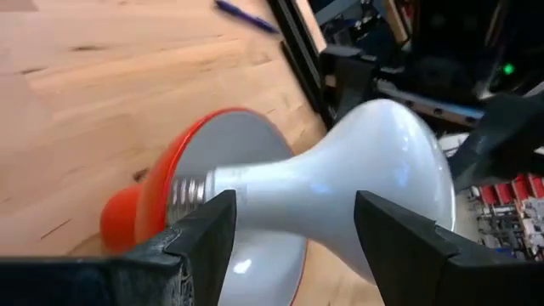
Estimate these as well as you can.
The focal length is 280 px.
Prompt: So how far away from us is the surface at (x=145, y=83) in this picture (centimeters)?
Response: 26.6 cm

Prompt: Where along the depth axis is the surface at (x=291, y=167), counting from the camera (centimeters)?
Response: 13.0 cm

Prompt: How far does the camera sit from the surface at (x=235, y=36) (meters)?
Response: 0.391 m

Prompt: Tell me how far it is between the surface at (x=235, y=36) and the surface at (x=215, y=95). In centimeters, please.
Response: 11.4 cm

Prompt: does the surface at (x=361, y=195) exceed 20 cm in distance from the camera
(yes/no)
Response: no

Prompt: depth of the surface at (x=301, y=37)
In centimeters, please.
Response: 51.2 cm

